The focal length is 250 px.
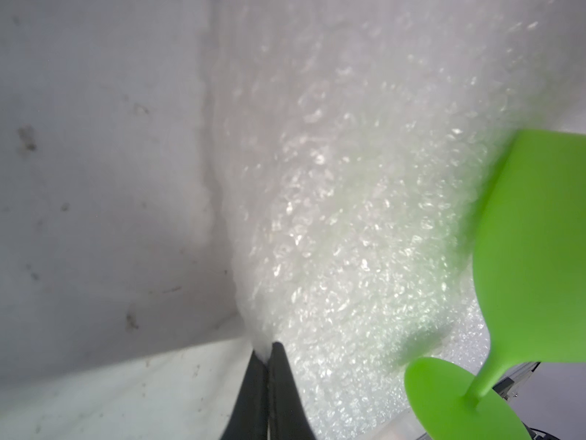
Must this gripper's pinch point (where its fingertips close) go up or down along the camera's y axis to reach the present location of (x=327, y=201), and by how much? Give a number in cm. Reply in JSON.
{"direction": "up", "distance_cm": 5.5}

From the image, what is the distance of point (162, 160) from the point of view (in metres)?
0.058

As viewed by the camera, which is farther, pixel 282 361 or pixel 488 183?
pixel 488 183

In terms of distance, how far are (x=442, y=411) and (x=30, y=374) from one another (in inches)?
8.04

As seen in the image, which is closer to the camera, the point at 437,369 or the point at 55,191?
the point at 55,191

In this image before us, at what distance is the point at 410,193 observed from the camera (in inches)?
4.09

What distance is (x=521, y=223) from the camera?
123 mm

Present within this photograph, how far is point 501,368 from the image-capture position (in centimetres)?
14.9

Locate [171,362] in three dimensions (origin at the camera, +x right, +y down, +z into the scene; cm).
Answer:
(-4.4, 4.9, 8.7)

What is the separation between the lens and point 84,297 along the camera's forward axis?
62 millimetres

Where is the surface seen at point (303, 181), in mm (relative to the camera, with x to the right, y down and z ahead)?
(3, -11, 76)

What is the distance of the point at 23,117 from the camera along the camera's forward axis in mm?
42

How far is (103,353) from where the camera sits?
71 millimetres

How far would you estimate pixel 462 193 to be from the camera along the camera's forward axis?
12.5 centimetres

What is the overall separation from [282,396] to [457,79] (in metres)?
0.110

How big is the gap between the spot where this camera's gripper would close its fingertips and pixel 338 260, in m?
0.043

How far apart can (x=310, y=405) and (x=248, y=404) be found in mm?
100

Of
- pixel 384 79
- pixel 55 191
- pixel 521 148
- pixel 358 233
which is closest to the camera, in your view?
pixel 55 191

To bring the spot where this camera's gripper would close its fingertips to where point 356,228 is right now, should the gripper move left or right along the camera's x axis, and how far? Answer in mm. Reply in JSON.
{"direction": "right", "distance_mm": 32}

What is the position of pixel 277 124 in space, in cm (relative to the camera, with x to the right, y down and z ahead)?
(-0.4, -2.3, 6.4)

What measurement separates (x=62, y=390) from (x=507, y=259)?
0.612ft

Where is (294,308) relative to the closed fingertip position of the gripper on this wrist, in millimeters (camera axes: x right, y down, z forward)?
(8, -14, 9)

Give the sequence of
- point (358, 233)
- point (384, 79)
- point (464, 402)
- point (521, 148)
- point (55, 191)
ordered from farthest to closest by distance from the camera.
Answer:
point (464, 402), point (521, 148), point (358, 233), point (384, 79), point (55, 191)

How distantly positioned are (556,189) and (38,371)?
0.635 ft

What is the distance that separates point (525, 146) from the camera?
123 millimetres

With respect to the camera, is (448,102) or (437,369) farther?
(437,369)

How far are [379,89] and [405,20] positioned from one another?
17 millimetres
